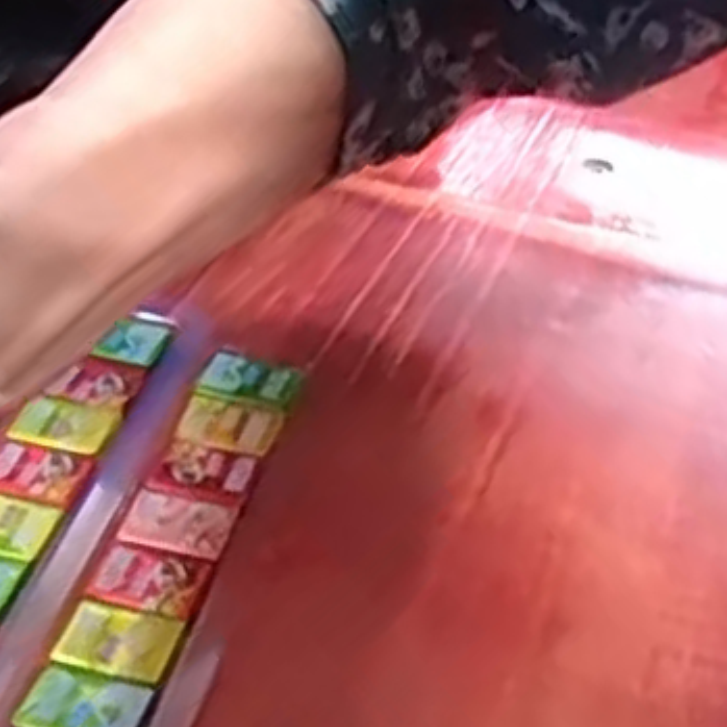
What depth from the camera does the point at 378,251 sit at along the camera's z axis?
1.301 feet

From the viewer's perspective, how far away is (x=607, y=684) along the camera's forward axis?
11.04 inches

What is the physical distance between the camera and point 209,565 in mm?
294

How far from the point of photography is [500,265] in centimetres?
39.1

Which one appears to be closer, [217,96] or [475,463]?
[217,96]

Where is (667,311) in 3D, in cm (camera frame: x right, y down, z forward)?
(9.2, -1.6, 37.5)

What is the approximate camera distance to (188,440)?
12.66 inches

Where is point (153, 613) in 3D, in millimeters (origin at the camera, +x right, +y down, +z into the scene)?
(-46, 55, 285)

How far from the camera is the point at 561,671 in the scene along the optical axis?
11.12 inches

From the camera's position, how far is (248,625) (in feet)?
0.940

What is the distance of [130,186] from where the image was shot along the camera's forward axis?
0.218 meters

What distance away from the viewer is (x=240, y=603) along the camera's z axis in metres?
0.290

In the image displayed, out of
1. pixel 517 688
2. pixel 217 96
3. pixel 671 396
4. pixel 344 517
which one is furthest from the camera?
pixel 671 396

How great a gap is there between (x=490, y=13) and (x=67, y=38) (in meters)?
0.161

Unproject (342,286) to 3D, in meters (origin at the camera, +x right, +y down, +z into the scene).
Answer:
(-0.006, -0.023, 0.382)

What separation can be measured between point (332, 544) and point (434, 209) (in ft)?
0.473

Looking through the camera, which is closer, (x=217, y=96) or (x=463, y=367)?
(x=217, y=96)

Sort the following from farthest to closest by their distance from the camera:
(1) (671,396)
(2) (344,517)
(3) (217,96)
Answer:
(1) (671,396) > (2) (344,517) > (3) (217,96)

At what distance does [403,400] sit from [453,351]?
2.5cm

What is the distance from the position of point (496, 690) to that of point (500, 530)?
0.046m

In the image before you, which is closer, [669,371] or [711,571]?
[711,571]

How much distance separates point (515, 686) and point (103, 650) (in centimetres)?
9.0

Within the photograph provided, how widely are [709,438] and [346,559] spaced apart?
0.347 feet
